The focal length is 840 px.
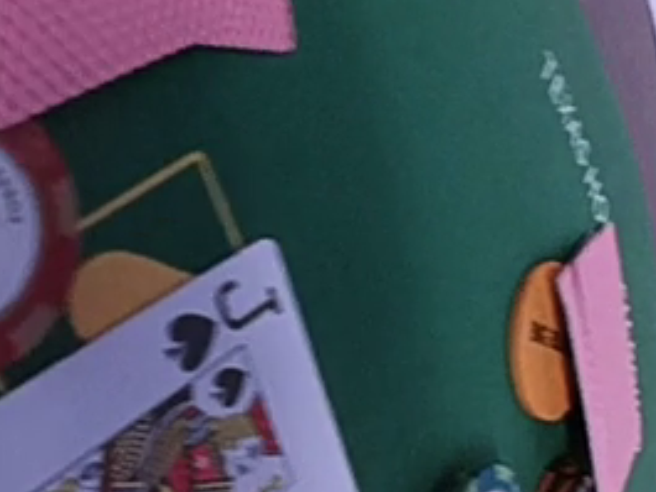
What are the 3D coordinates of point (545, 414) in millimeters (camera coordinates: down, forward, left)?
(51, 246, -66)

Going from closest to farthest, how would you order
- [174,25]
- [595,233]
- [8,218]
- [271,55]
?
[8,218] → [174,25] → [271,55] → [595,233]

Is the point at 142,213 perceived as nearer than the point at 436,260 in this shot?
Yes

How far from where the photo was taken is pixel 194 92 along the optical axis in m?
0.149

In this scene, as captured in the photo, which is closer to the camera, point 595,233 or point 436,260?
point 436,260

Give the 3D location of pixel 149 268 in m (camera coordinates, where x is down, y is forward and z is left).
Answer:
(0.004, 0.139, 0.030)

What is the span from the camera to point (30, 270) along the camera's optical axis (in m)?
0.111

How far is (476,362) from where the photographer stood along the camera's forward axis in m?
0.221

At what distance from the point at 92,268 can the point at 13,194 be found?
24mm

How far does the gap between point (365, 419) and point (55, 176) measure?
0.095 metres

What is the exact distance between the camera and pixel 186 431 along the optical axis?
14.3 cm

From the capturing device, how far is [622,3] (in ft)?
1.136

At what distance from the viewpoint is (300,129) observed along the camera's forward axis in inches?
6.73

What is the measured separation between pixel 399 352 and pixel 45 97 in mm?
109

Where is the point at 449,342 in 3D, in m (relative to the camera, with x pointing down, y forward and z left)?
(0.024, 0.210, -0.031)

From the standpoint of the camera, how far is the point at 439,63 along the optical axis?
0.705 ft

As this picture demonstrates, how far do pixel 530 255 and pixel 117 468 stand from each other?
6.09 inches

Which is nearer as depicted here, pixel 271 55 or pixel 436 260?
pixel 271 55

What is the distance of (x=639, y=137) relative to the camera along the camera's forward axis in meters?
0.347

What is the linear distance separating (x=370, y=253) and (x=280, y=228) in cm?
2.9

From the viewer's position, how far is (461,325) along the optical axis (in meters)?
0.216

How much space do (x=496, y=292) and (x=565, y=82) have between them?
9.2 cm

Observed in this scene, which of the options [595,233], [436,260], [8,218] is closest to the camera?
[8,218]
